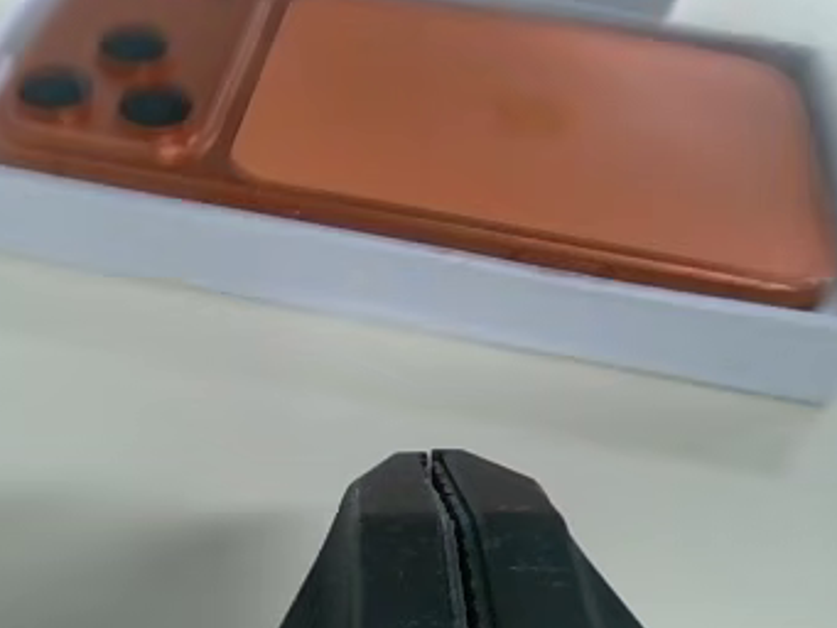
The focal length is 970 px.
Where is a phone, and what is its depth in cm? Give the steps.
Position in the image: (553, 143)
Edge pixels: (27, 45), (826, 193)
Span in pixels = sqrt((826 - 27)^2 + (193 - 45)^2) = 813 px
Actual span ≈ 15.7 cm
Distance from the camera = focal length * actual span / span in pixels = 970 * 15.7 / 813 = 18.7 cm
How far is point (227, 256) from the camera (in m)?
0.177
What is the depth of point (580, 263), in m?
0.168
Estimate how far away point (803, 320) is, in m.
0.167
